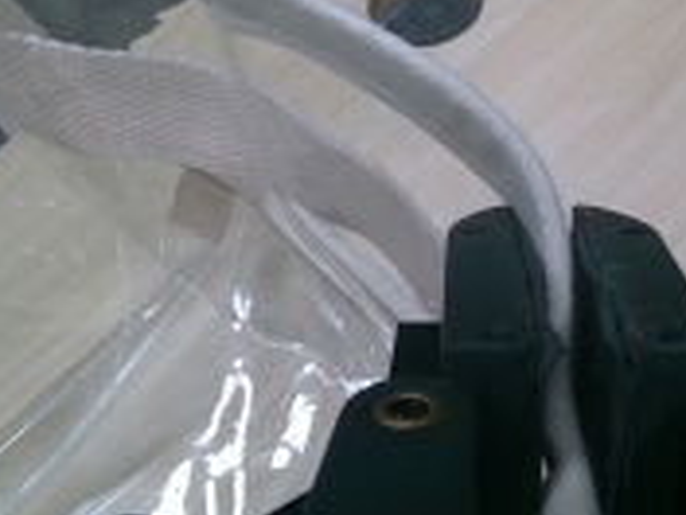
What's the z-distance of point column 652, row 161 from the camera? -> 30.2 centimeters or so.
What's the z-distance of point column 83, row 212 from the camera? -> 35.3 centimeters or so.
What's the z-distance of point column 586, row 259 from the camera? -> 9.4 centimeters or so.
What's the z-distance of point column 247, row 446 from the camera? -> 29.8 centimeters or so.
What's the z-distance of point column 532, row 513 from the camera? -> 8.3 centimeters or so.
